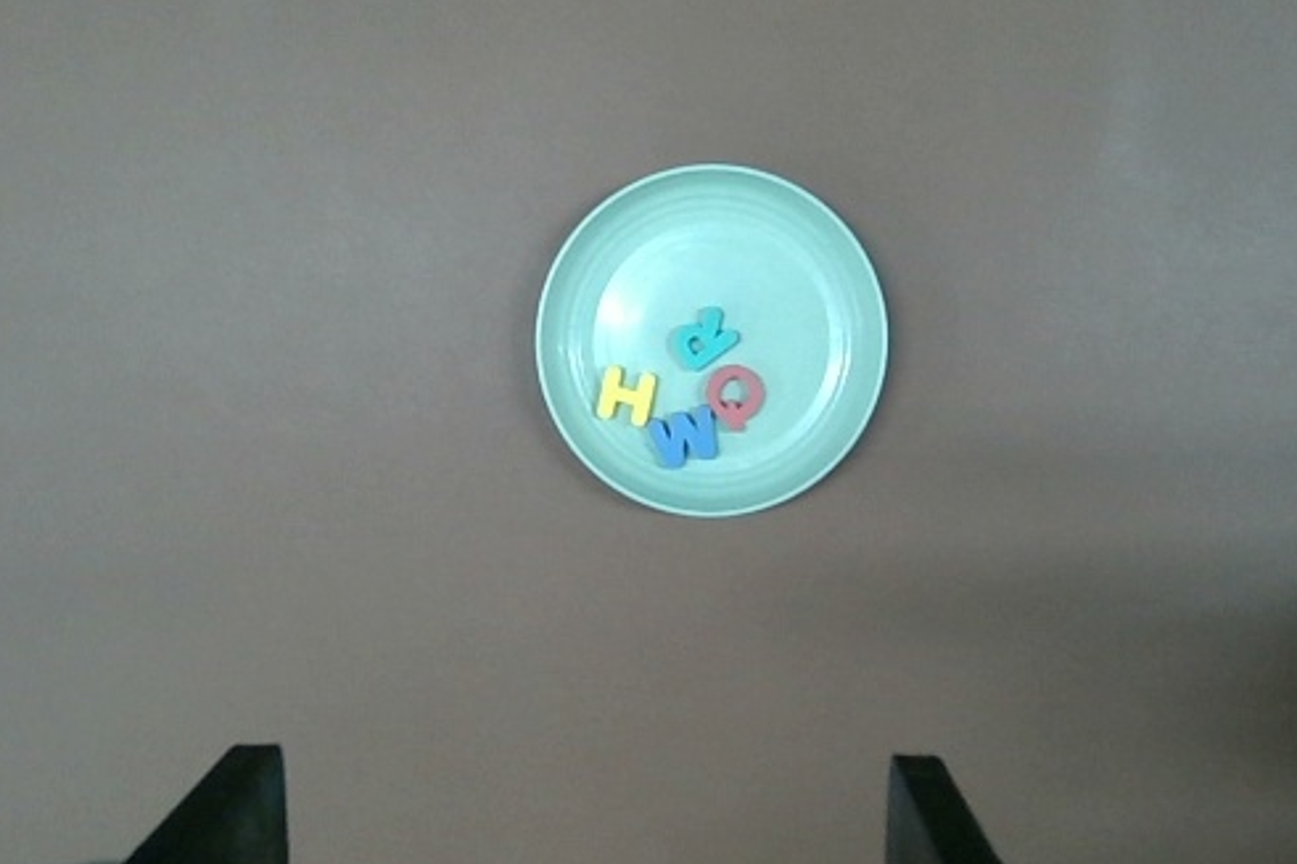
Input: How broad is the plate at (706,276), in inches? Roughly is fine. Tell me briefly.
Output: Roughly 8 in.
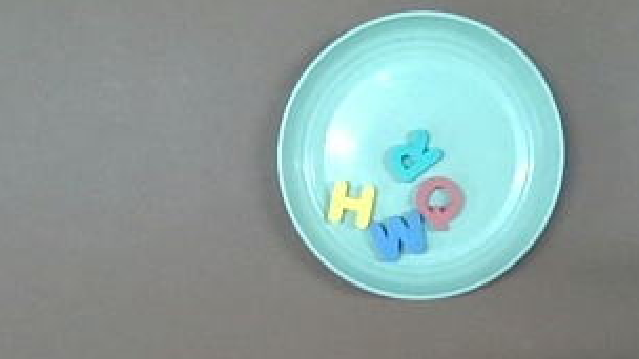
Input: How broad is the pale mint green plate at (434,72), in inches? Roughly is fine. Tell me briefly.
Output: Roughly 8 in.
